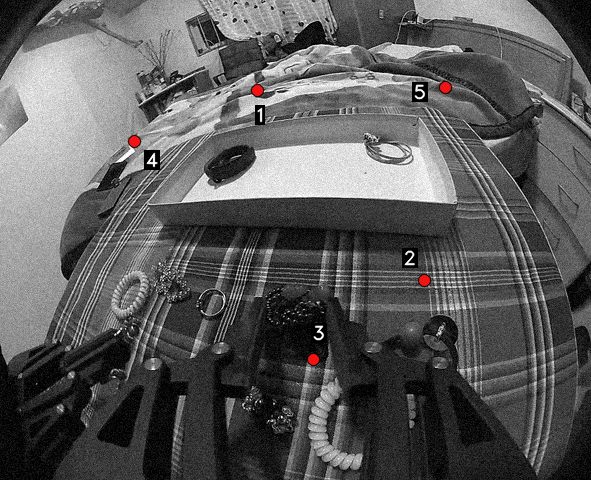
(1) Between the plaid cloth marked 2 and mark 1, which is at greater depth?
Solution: The farther one is mark 1.
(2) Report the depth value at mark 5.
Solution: It's 18.7 in away.
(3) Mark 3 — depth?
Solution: The camera is 4.5 in from mark 3.
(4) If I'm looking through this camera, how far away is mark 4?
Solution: Close to 29.4 in.
